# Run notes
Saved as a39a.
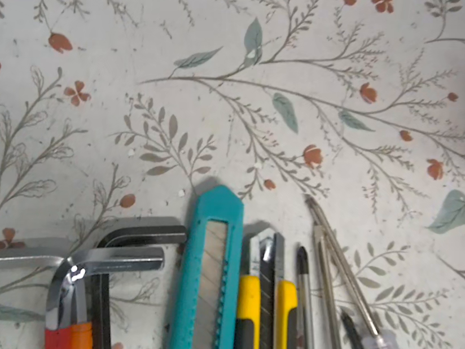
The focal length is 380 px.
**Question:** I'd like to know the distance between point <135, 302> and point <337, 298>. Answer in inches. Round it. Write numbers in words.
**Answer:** four inches

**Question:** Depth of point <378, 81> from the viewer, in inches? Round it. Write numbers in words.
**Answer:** ten inches

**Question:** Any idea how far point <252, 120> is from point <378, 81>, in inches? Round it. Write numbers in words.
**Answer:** three inches

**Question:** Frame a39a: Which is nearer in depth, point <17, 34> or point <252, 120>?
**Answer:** point <17, 34>

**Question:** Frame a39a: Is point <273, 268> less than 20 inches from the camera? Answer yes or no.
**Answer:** yes

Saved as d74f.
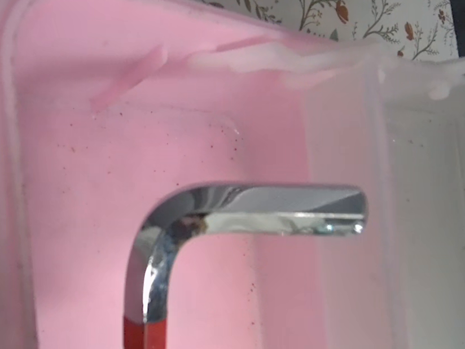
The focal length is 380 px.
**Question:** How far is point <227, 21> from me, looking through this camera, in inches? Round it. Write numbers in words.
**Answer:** five inches

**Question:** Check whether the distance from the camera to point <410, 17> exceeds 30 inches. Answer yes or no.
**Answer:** no

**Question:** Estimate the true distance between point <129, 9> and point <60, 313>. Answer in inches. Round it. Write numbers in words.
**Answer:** four inches

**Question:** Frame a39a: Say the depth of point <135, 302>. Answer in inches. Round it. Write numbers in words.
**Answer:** seven inches

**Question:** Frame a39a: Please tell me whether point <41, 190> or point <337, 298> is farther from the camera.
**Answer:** point <337, 298>

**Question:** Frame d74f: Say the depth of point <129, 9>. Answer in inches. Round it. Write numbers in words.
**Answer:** four inches

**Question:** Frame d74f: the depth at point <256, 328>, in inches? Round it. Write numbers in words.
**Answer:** eight inches

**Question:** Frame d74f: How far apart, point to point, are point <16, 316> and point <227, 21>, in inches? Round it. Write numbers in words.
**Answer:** four inches

